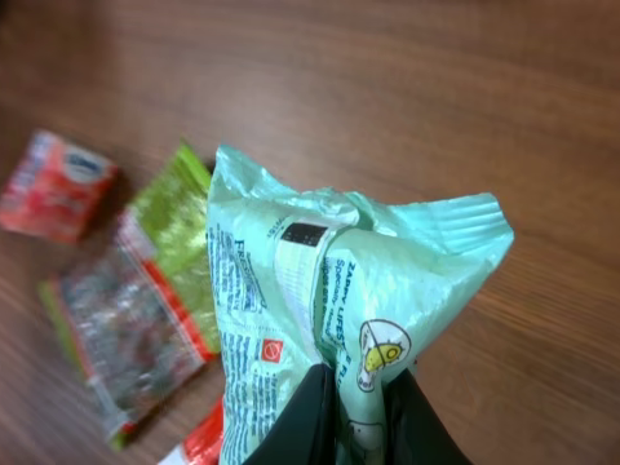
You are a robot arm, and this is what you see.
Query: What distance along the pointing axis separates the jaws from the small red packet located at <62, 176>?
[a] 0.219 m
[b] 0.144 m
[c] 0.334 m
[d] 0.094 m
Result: a
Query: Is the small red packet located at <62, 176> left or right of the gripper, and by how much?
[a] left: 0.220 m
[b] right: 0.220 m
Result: a
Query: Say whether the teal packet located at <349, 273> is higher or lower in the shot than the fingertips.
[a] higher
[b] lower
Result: a
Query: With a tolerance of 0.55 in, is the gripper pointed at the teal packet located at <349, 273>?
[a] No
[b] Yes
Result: a
